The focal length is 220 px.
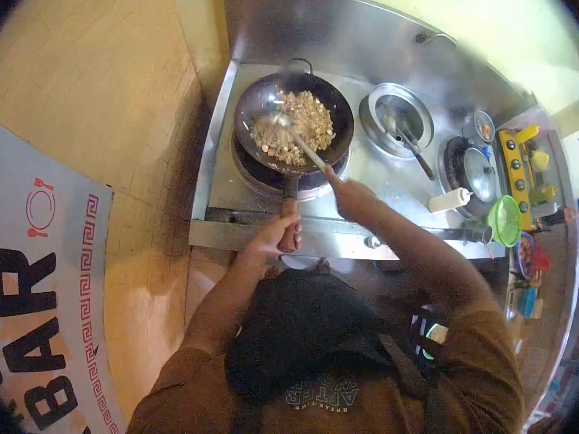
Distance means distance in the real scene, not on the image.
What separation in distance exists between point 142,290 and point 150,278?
0.067m

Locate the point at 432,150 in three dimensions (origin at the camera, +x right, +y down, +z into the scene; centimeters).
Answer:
(60.8, -28.3, 77.8)

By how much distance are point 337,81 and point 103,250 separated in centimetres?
102.6

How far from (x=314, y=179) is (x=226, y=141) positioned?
0.319 m

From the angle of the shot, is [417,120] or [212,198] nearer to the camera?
[212,198]

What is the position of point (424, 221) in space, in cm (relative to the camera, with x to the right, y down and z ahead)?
(51.7, 1.8, 74.5)

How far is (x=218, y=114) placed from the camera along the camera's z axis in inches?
26.67

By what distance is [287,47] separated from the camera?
779 millimetres

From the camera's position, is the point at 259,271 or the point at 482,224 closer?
the point at 259,271

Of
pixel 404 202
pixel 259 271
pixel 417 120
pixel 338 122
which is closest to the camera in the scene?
pixel 259 271

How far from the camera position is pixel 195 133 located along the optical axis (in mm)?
1069

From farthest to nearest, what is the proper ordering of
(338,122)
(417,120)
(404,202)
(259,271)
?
(417,120)
(404,202)
(338,122)
(259,271)

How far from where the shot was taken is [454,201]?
57.3cm

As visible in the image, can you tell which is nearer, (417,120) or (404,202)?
(404,202)

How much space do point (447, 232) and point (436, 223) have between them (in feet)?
0.239

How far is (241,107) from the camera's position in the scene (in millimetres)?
608

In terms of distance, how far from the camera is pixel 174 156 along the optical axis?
2.828 feet

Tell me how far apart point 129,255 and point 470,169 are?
50.59 inches

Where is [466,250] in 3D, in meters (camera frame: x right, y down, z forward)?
(0.677, 0.130, 0.647)

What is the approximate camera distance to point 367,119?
752 millimetres

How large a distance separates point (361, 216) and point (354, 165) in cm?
42.8

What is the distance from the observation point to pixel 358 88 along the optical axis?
2.485ft

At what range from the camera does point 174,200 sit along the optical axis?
93.5 cm
